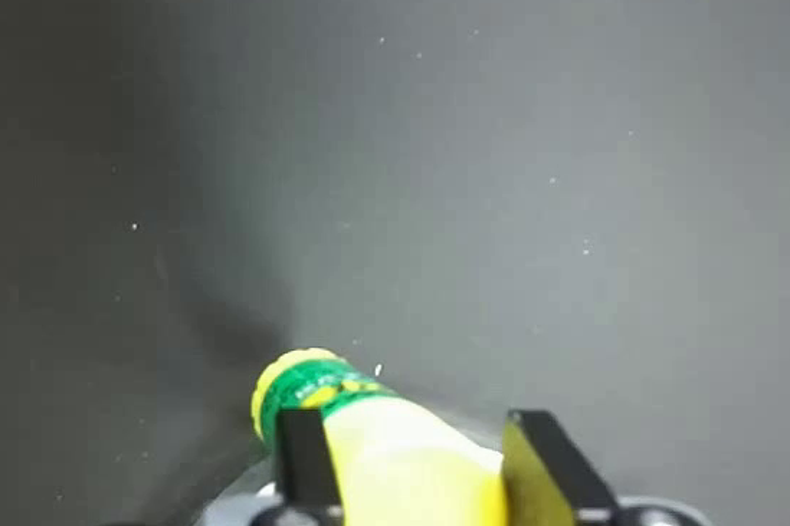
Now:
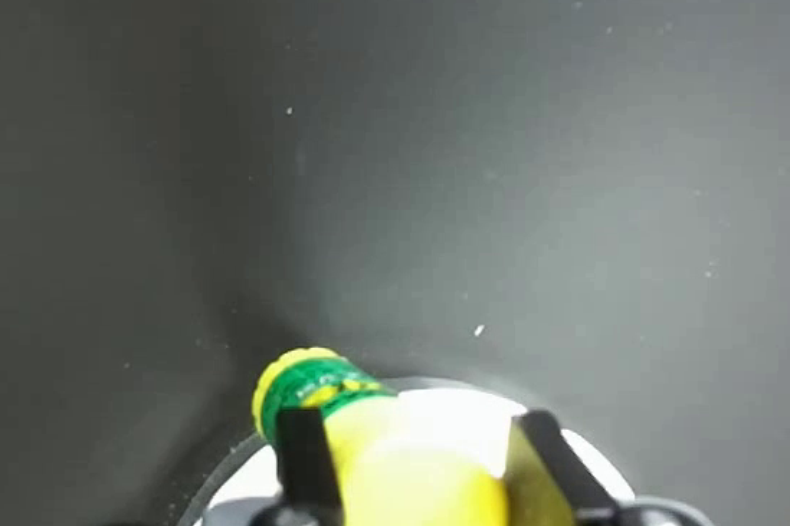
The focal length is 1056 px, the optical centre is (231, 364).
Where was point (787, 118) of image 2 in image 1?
[622, 82]
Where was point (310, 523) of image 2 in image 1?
on the gripper
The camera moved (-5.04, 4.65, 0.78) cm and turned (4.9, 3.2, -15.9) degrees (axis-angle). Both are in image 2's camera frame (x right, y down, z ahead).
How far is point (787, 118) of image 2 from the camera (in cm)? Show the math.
Same point in image 1: (622, 82)
Lens distortion: small
Without the rotation = (622, 82) rotated by (-4.9, -3.2, 15.9) degrees = (599, 285)
Disparity in x = 599 - 787 = -188 px
Pixels from centre = 599 - 231 = 368 px
Depth = (focal length × move right - pixels from centre × move ahead) / disparity = (1056 × (-5.04) - 368 × 0.78) / (-188) = (-5322.24 - 287.04) / (-188) = -5609.28 / (-188) = 29.8 cm
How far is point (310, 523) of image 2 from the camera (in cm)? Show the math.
Same point in image 1: it moves with the camera, so can't triangulate
Depth by eye ≈ 12.7 cm
